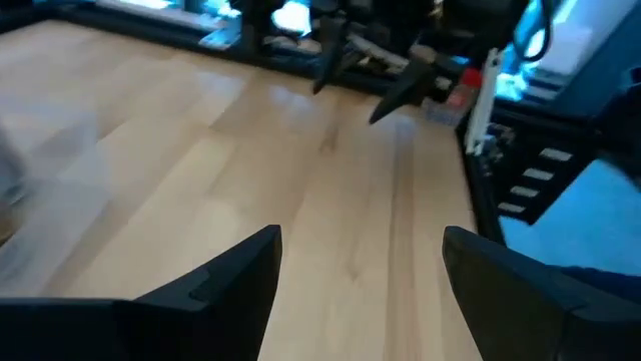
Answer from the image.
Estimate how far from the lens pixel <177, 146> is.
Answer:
about 37.0 cm
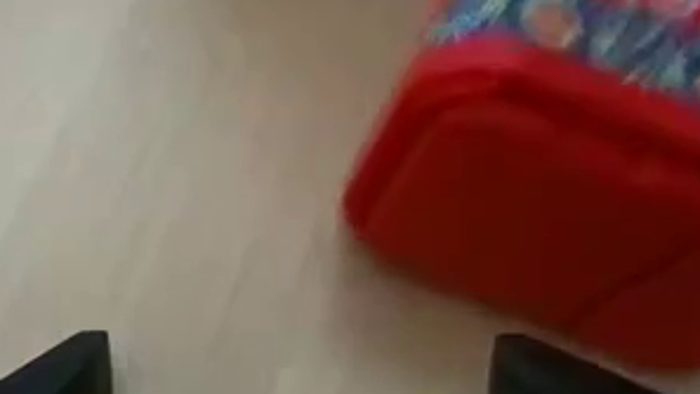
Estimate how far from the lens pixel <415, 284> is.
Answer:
about 12.8 cm
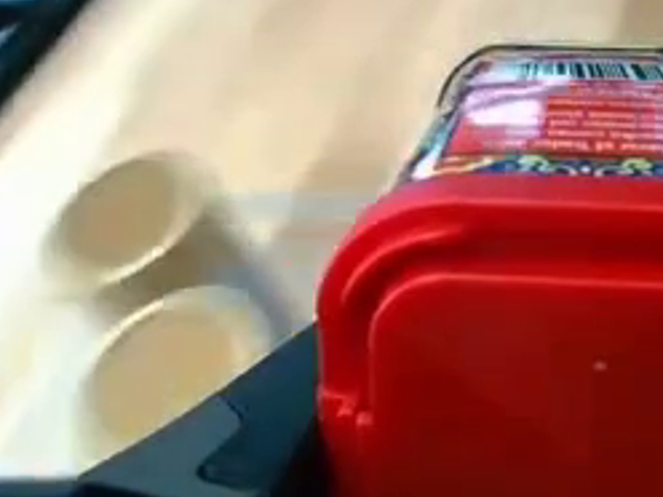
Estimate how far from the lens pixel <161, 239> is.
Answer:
about 31.2 cm
